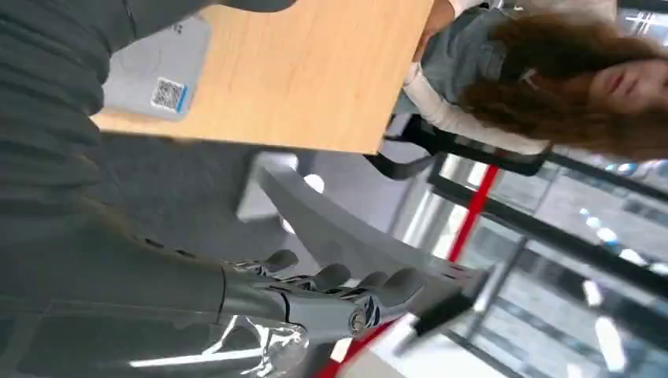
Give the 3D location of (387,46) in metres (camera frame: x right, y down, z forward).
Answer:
(0.085, -0.233, 0.544)

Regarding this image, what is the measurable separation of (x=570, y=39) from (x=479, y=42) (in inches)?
7.62

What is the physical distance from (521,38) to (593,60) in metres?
0.153

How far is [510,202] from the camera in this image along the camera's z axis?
10.018 ft

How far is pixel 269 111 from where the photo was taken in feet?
1.313

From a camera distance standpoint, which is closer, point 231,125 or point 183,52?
point 183,52

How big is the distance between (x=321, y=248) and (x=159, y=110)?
1.126 meters

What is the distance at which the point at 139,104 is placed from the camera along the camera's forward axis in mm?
251

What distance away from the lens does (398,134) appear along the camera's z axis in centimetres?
126.3

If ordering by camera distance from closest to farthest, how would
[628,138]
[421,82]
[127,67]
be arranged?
[127,67]
[628,138]
[421,82]

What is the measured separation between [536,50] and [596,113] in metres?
0.191

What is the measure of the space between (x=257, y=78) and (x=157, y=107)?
127 millimetres

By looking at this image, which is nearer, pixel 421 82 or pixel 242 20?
pixel 242 20

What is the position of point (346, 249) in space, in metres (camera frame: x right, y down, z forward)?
(0.043, 0.214, 1.271)

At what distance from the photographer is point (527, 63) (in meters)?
0.792

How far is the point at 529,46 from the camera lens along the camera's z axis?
777mm

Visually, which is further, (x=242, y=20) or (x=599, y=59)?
(x=599, y=59)

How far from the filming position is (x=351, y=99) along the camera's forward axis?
0.529m

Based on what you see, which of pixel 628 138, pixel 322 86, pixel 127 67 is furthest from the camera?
pixel 628 138

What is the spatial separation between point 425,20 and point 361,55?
197 mm

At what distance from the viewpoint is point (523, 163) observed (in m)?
1.085

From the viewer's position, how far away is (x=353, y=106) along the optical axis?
540mm

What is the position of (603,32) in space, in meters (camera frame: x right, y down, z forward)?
(0.557, -0.329, 0.698)
